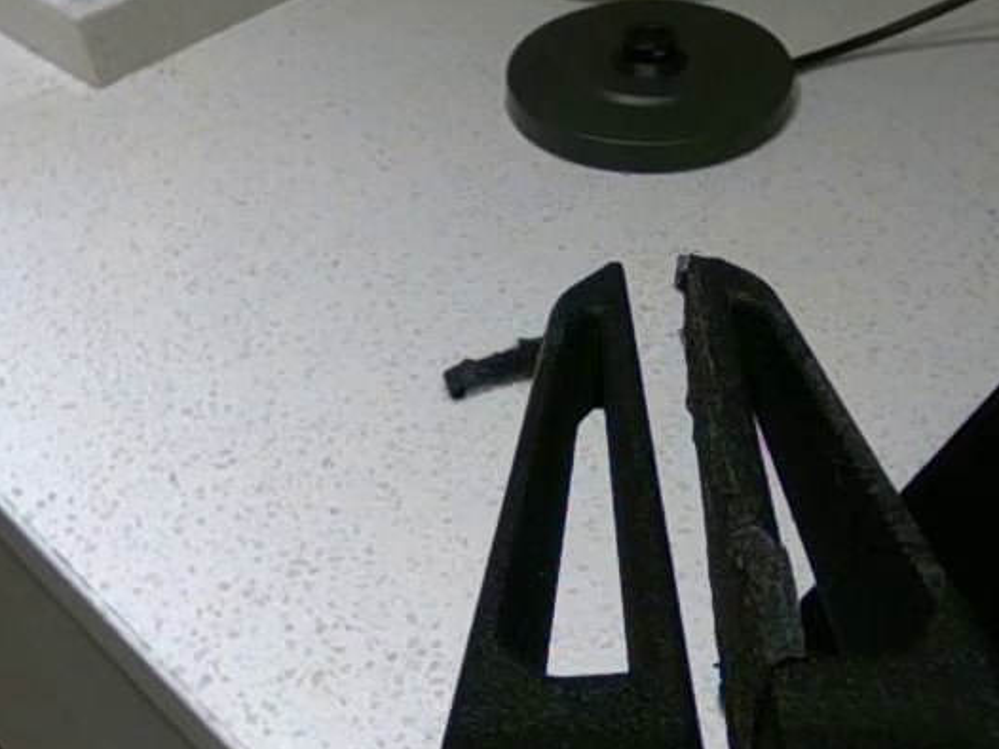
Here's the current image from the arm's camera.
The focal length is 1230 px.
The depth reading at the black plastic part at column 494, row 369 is 46 centimeters.
